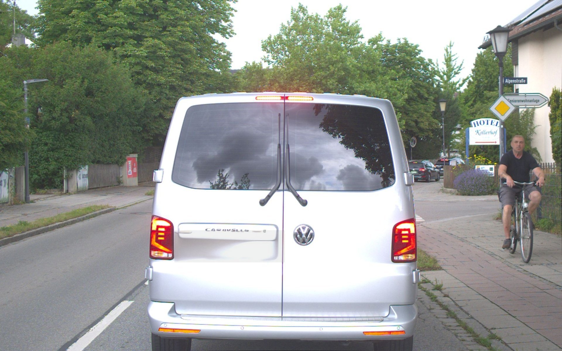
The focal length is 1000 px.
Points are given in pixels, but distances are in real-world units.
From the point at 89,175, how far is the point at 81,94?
155 inches

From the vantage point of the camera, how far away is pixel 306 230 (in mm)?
6398

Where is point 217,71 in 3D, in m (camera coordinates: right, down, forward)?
(-3.27, -5.24, 52.70)

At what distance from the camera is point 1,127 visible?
26.2 meters

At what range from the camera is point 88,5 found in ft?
165

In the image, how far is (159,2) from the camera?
2033 inches

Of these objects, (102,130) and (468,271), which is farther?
(102,130)

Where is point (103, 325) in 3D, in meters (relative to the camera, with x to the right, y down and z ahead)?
(-1.62, 1.41, 9.28)

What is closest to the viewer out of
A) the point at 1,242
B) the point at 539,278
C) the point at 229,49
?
the point at 539,278

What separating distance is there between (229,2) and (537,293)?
146 feet

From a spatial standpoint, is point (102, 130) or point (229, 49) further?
point (229, 49)

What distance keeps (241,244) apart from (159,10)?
150 ft

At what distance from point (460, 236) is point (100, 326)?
1041 centimetres

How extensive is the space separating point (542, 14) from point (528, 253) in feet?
126

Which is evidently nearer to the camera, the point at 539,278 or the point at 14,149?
the point at 539,278

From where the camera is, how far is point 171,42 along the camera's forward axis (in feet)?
162

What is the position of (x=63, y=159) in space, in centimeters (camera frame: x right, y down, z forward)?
(-815, -48, 3784)

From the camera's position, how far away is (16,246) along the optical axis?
1716cm

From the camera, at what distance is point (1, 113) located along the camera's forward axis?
1026 inches

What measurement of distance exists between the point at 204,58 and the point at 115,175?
9467mm

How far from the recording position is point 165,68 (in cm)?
5039

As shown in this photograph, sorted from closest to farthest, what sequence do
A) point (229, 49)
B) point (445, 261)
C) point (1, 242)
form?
point (445, 261) < point (1, 242) < point (229, 49)

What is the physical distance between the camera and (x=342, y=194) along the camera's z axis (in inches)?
253
